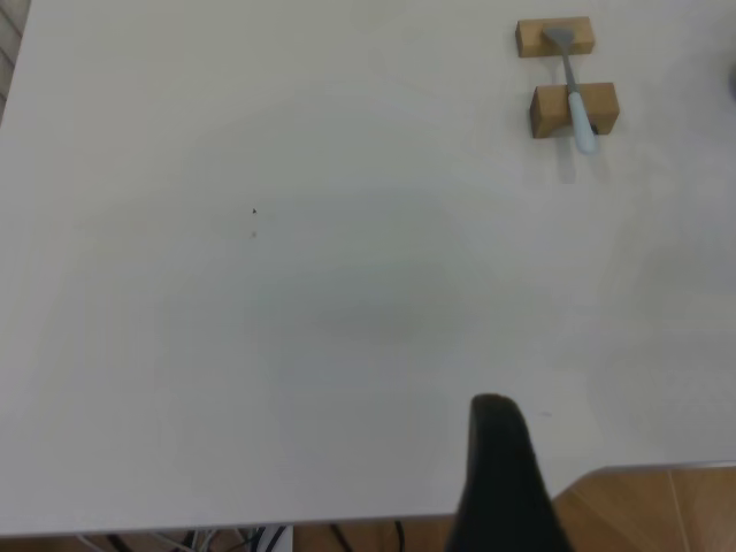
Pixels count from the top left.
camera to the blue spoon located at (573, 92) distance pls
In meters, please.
0.53
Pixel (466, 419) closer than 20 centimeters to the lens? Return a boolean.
False
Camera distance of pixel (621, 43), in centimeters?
59
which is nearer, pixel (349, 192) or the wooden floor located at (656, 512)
pixel (349, 192)
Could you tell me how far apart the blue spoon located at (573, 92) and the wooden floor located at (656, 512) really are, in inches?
44
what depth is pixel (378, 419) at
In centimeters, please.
47
